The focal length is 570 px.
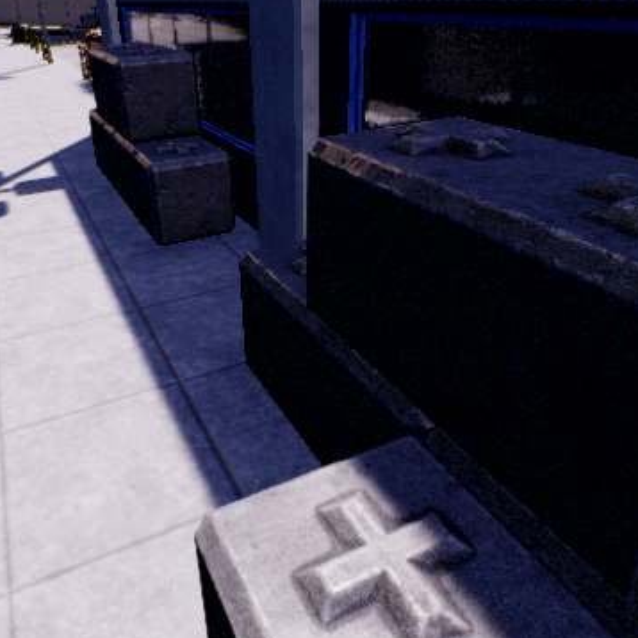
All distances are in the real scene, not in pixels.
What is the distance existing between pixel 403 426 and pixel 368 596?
2.96 ft

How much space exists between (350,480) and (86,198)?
7.05 m

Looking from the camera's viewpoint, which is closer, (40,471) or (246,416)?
(40,471)

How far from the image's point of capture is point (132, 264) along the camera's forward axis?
599 cm

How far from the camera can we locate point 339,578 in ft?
5.95

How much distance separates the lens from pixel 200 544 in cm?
203

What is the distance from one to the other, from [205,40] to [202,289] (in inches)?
145

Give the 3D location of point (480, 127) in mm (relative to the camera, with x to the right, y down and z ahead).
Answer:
(722, -881, 2602)

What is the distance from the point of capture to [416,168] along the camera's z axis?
7.34ft

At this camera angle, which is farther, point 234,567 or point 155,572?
point 155,572

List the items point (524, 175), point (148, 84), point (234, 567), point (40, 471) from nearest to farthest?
1. point (234, 567)
2. point (524, 175)
3. point (40, 471)
4. point (148, 84)

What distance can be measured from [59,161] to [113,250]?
4522 mm

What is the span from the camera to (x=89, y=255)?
618cm

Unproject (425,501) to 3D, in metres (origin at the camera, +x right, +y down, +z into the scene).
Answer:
(0.36, 0.63, 2.14)

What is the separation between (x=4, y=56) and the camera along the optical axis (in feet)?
91.5

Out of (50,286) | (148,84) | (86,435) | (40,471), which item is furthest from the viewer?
(148,84)

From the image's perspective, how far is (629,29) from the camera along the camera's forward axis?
252 centimetres

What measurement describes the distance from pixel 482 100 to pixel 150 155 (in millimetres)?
4017

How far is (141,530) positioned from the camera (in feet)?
10.4

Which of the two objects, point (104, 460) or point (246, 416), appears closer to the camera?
point (104, 460)

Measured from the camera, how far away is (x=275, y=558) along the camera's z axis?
6.30 ft

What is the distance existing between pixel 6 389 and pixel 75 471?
3.75 ft

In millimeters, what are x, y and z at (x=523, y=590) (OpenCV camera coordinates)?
(597, 800, 1869)
